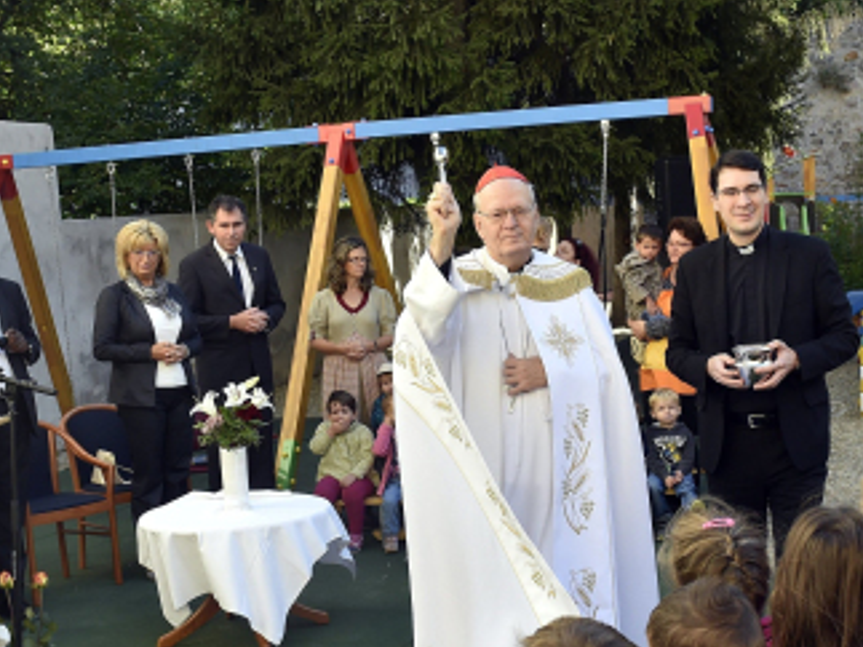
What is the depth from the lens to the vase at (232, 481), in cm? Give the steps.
Edge pixels: (232, 447), (235, 508)
Real size across the view ≈ 25.7 cm
Size in pixels = √((235 - 232)² + (508 - 447)²) = 61 px
Focal length ≈ 1570 px
Depth = focal length · real size / size in pixels = 1570 · 25.7 / 61 = 661.5 cm
